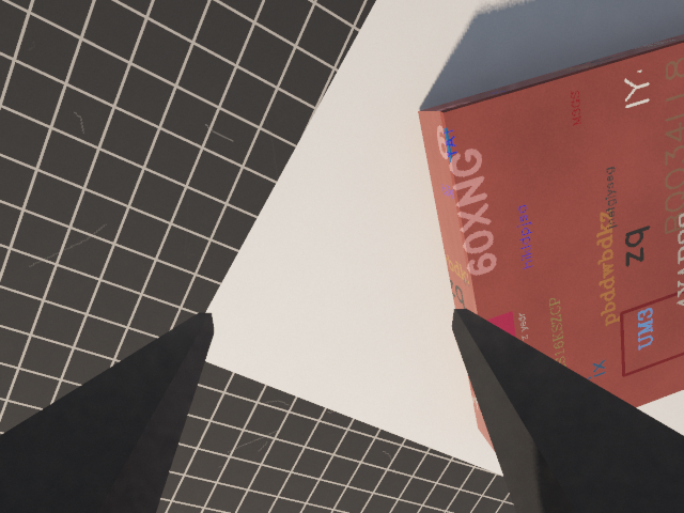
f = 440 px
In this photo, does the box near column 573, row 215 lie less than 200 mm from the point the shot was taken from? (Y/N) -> Y
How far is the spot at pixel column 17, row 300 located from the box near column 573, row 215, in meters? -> Around 0.214 m, point to point.
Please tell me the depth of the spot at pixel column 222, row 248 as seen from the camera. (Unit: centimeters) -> Estimated at 17.2 cm.
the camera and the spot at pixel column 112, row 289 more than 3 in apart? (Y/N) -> Y
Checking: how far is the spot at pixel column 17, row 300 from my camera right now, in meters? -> Approximately 0.164 m.
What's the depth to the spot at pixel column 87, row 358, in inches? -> Approximately 6.9 in.
